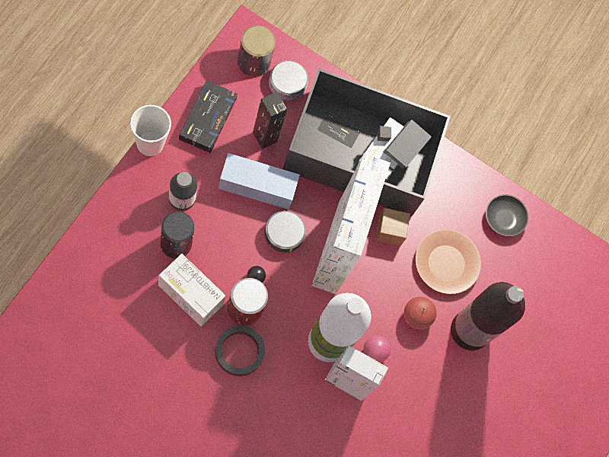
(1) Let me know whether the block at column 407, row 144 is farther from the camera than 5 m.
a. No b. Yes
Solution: a. No
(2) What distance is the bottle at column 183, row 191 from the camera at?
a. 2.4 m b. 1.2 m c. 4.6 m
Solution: a. 2.4 m
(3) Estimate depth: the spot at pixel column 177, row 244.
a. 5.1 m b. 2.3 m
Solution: b. 2.3 m
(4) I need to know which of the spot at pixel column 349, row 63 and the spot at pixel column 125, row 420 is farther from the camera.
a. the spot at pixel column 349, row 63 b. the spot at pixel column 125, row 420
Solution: a. the spot at pixel column 349, row 63
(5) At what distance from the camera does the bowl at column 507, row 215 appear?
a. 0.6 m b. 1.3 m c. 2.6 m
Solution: c. 2.6 m
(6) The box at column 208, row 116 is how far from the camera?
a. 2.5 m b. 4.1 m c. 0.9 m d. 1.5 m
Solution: a. 2.5 m
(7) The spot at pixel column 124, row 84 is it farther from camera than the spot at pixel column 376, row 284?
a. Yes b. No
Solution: a. Yes
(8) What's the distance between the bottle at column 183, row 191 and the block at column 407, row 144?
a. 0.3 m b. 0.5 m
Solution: b. 0.5 m
